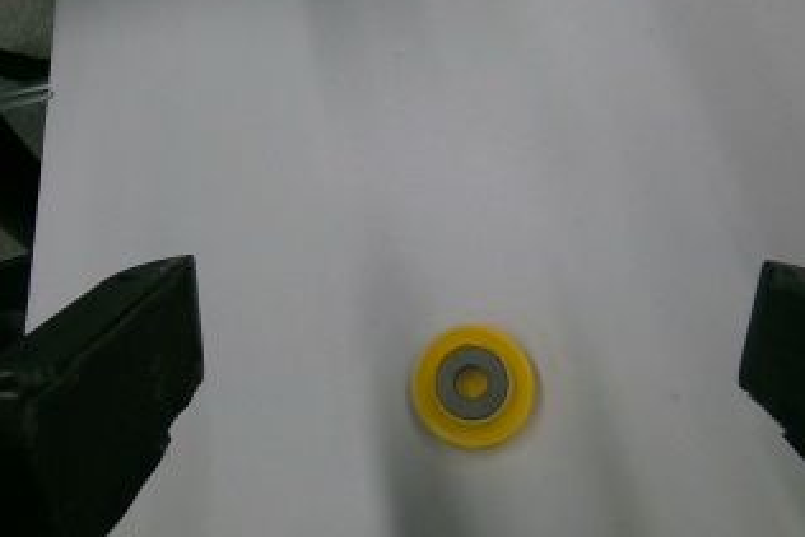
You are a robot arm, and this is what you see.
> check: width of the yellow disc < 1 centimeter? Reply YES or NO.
NO
